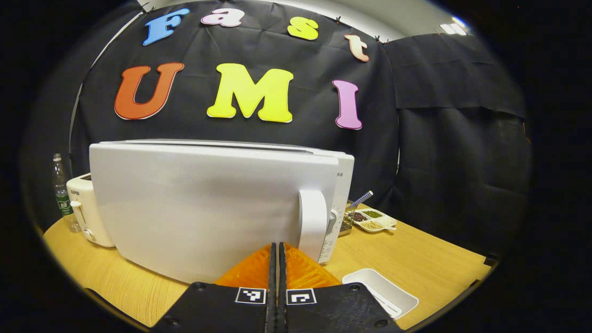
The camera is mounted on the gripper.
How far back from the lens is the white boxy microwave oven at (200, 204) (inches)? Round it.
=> The z-distance from the camera to the white boxy microwave oven at (200, 204) is 5 in.
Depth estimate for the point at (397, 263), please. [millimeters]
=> Seen from the camera, the point at (397, 263) lies at a depth of 265 mm.
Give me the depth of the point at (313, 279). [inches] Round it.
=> The point at (313, 279) appears at a camera distance of 3 in.
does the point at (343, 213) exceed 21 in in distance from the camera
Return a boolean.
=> False
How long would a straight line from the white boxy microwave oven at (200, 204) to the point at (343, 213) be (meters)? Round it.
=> The distance separating the white boxy microwave oven at (200, 204) and the point at (343, 213) is roughly 0.20 m.
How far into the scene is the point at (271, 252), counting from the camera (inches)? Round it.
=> Measured from the camera, the point at (271, 252) is 5 in away.
